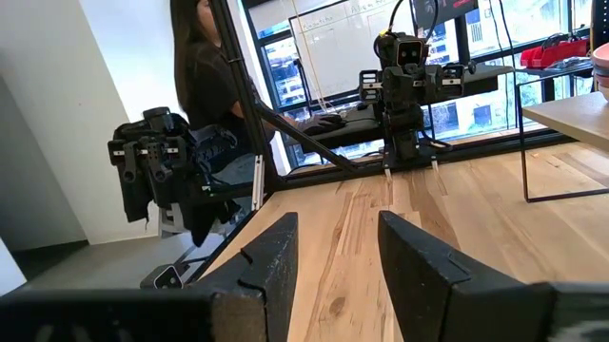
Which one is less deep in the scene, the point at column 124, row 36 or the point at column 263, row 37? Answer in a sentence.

Between the point at column 124, row 36 and the point at column 263, row 37, the one closer to the camera is the point at column 124, row 36.

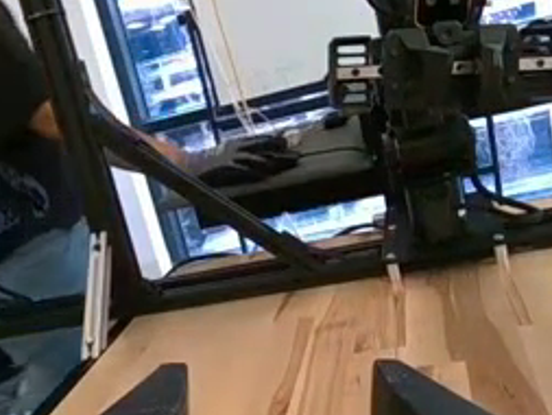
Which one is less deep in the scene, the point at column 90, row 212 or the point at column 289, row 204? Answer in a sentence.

Between the point at column 90, row 212 and the point at column 289, row 204, the one closer to the camera is the point at column 90, row 212.

